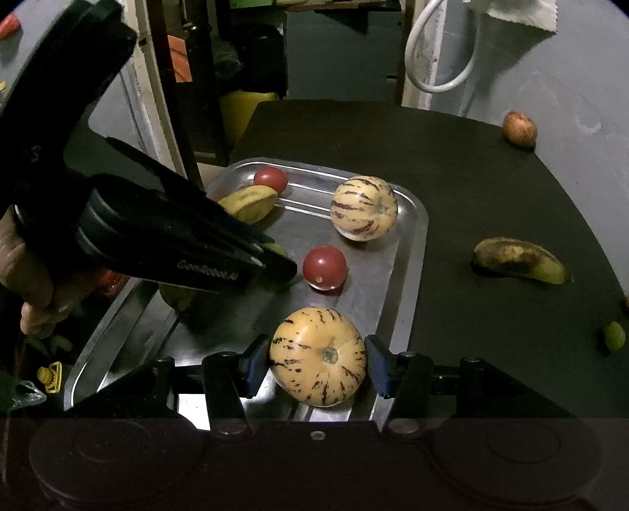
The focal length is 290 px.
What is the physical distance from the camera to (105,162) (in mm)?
96

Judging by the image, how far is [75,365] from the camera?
14.6cm

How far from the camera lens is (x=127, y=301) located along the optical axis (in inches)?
7.29

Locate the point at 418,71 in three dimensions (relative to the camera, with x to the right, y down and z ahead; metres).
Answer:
(0.247, -0.501, 0.586)

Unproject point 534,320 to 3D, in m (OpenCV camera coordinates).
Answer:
(0.179, 0.041, 0.196)

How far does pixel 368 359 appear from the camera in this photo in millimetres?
128

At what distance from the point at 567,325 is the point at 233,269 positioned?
0.892 feet

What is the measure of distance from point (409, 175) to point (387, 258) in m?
0.128

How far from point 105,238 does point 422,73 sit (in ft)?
2.542

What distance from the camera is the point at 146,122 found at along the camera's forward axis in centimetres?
66.1

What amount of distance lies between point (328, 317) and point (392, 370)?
44mm

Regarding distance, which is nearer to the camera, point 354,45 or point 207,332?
point 207,332

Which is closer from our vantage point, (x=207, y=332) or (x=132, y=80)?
(x=207, y=332)

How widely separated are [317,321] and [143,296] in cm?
15.0

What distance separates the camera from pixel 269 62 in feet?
4.165

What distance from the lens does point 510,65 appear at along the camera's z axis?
38.3 centimetres

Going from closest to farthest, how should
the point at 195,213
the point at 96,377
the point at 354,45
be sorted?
the point at 195,213, the point at 96,377, the point at 354,45

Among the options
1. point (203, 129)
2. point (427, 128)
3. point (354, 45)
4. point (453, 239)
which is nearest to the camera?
point (453, 239)

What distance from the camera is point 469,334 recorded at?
0.630 ft

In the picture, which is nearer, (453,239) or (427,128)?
(453,239)

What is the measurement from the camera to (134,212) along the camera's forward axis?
8.4cm

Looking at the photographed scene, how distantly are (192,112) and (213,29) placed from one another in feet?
1.806

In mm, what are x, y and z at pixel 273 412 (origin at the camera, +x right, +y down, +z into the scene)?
(-28, 85, 161)
